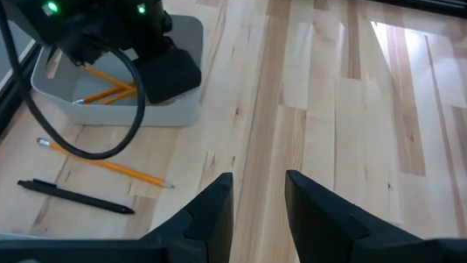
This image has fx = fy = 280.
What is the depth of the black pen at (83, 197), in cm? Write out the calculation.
Actual span ≈ 14.5 cm
Edge pixels: (19, 180), (134, 211)
Apparent span = √((134 − 19)² + (211 − 180)²) = 119 px
Distance = focal length × actual span / apparent span = 280 × 14.5 / 119 = 34.1 cm
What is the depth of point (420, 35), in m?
0.532
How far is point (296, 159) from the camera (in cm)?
38.9
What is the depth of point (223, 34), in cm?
48.8
